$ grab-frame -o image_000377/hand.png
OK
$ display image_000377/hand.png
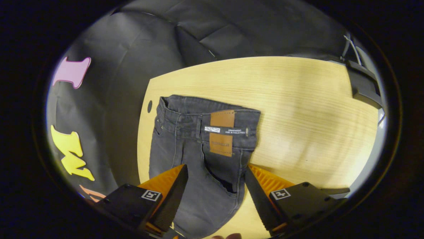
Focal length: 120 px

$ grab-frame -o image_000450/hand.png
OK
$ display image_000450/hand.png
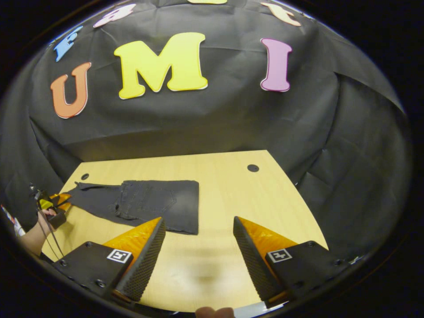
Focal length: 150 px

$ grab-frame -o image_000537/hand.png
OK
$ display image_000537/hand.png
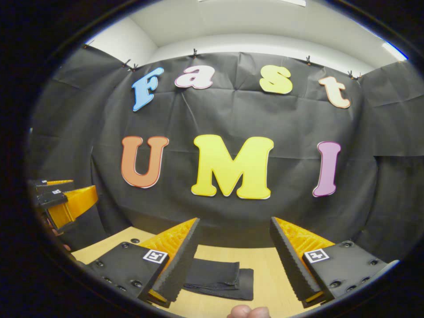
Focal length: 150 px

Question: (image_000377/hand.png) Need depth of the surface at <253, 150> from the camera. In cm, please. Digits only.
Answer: 13.6

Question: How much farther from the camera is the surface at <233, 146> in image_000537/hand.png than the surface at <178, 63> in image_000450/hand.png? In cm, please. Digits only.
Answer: 20.6

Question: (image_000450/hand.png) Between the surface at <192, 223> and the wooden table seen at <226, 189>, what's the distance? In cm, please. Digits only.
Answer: 19.4

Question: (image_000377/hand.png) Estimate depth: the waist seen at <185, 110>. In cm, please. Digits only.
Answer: 21.6

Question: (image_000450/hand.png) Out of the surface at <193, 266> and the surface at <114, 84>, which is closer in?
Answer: surface at <193, 266>

